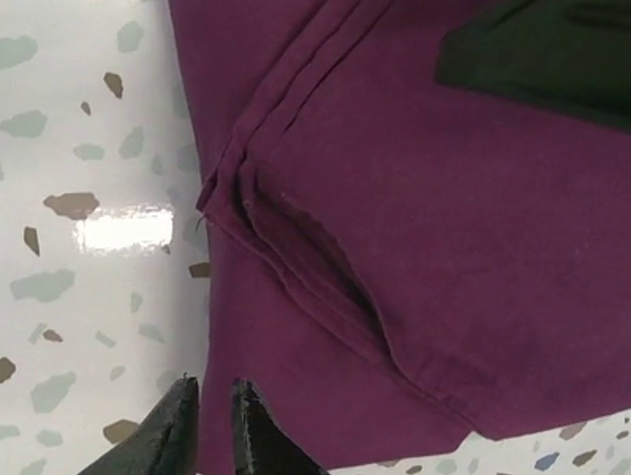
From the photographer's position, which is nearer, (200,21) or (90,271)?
(200,21)

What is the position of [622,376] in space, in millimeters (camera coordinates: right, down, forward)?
(153, 70, 321)

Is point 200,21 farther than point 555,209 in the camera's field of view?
No

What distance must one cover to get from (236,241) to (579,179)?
0.151 meters

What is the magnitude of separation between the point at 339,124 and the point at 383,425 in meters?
0.129

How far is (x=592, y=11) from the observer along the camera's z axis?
160mm

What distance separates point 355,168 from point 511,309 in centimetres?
10.0

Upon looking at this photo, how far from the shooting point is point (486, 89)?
0.174 m

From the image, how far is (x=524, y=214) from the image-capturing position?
0.876 feet

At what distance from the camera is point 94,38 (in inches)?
8.95

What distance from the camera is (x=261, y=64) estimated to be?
21.8cm

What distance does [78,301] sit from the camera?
0.255 m

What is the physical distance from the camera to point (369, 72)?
0.745 feet

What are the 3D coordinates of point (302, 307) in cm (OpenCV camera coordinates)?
(-0.5, 2.7, 23.5)

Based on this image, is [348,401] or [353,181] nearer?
[353,181]

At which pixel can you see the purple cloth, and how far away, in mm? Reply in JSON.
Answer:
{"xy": [446, 247], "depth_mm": 256}

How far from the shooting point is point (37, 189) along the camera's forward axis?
9.25 inches

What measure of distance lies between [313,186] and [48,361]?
141 millimetres
